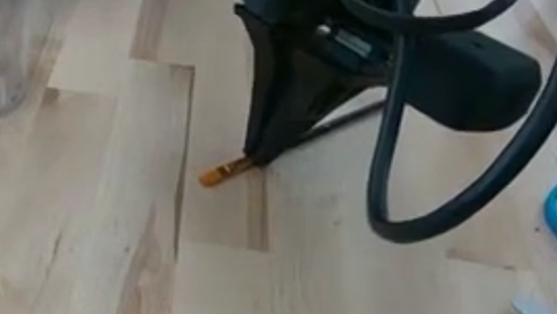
The camera's distance to point (x=204, y=19) comes out to 0.485 metres.
Relative to the camera, point (x=100, y=223) sits at a depth of 0.314 metres.
Point (x=227, y=86) appears at a camera distance of 0.427 metres.
